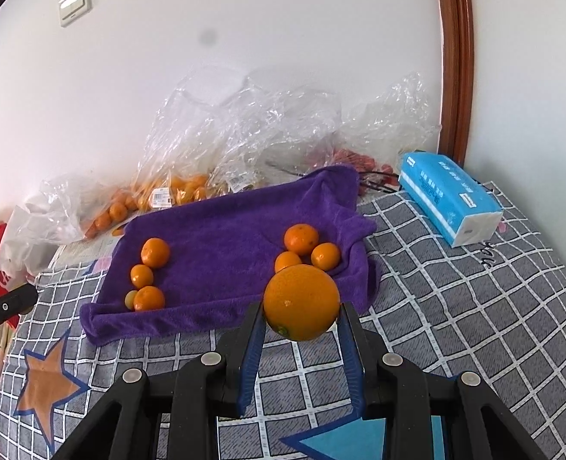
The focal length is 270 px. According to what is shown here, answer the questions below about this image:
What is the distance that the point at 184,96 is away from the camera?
0.372 metres

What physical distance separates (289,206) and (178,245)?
0.589 ft

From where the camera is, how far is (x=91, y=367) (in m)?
0.227

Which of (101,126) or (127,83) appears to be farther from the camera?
(101,126)

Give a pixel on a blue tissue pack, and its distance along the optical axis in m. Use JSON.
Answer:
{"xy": [447, 198], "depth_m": 0.282}

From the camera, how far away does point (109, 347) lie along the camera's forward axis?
0.254m

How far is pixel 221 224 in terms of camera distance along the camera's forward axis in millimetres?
399

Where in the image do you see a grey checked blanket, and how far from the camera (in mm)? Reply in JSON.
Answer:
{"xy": [489, 292], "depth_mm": 226}

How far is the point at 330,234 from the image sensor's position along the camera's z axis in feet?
1.101

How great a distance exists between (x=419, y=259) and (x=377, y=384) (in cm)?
25.1

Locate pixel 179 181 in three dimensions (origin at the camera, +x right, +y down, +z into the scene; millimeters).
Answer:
(-190, -90, 457)

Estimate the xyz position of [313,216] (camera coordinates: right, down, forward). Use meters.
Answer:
(0.043, -0.020, 0.375)

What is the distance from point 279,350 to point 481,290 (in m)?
0.231

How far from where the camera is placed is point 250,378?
0.252 ft

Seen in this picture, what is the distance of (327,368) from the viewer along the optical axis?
8.35 inches

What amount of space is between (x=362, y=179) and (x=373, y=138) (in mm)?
94

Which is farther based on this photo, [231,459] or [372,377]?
[231,459]

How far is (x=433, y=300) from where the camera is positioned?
0.235 m

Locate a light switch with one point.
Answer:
[75, 3]

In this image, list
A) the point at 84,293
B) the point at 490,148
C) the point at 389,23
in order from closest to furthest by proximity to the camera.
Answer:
the point at 84,293, the point at 389,23, the point at 490,148
